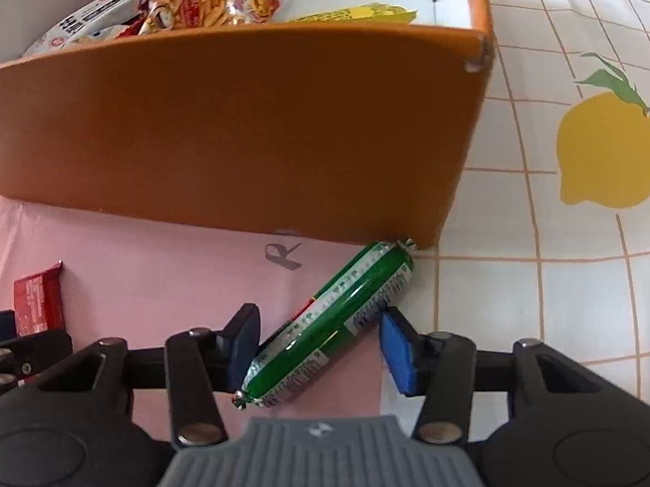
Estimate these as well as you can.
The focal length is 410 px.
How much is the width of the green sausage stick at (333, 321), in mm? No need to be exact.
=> 19mm
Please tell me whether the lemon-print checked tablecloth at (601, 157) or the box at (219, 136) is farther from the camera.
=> Probably the lemon-print checked tablecloth.
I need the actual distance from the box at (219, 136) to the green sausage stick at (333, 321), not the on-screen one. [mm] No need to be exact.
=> Roughly 68mm.
